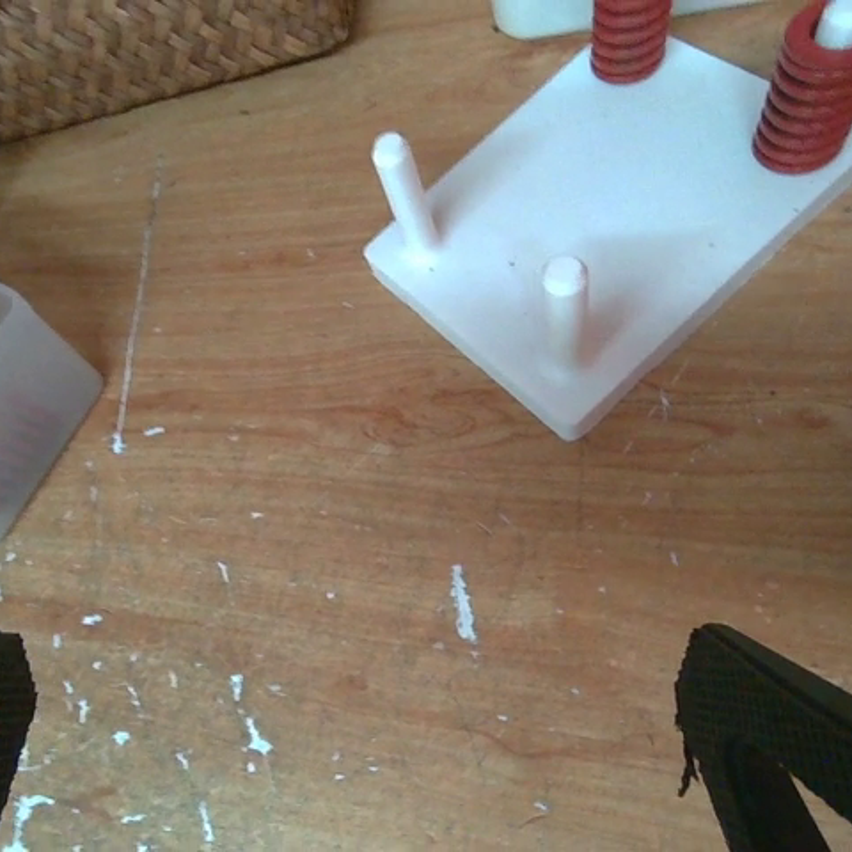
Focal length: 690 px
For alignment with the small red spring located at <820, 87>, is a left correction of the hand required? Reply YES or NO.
NO
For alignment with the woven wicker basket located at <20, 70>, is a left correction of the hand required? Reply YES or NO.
YES
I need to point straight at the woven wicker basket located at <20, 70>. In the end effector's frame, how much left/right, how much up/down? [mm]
185 mm left / 76 mm up
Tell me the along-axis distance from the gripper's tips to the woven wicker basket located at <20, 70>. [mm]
343 mm
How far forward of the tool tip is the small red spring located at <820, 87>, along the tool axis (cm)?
17.7 cm
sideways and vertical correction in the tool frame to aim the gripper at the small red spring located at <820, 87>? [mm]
148 mm right / 70 mm up
